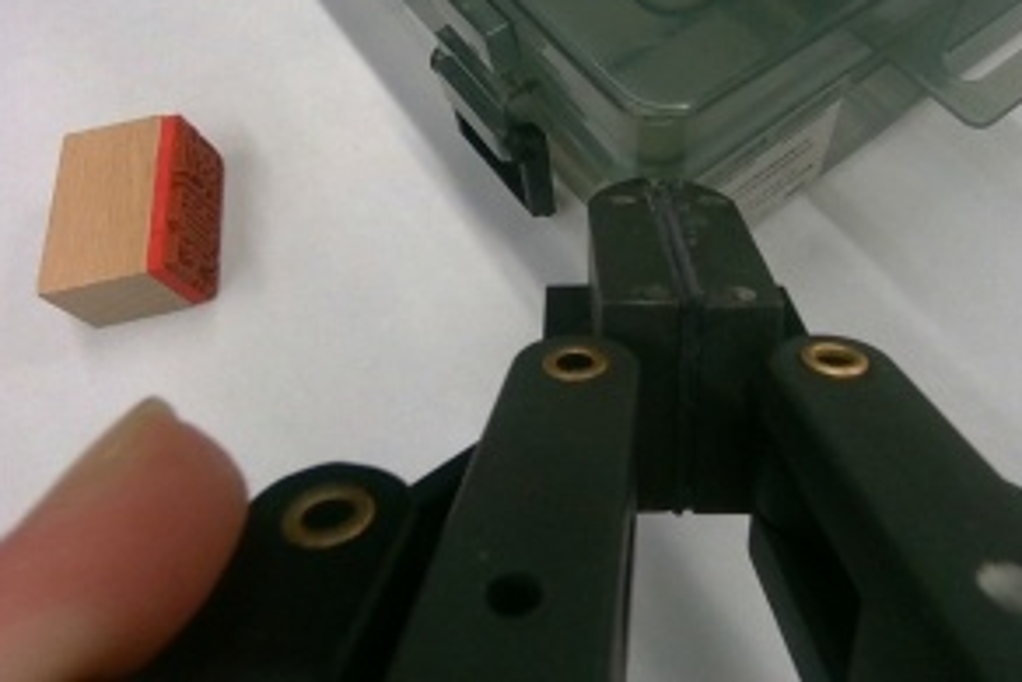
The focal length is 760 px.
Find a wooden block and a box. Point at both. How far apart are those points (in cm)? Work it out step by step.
Wooden block: at (131, 260), depth ≈ 13.1 cm
Box: at (698, 5), depth ≈ 10.8 cm
Difference in the image plane ≈ 10.2 cm
Depth difference = 13.1 − 10.8 = 2.3 cm
Total distance = √(difference in the image plane² + depth difference²) = √(10.2² + 2.3²) = 10.5 cm
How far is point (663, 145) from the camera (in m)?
0.099
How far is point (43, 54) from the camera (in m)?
0.178
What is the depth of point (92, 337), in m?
0.142
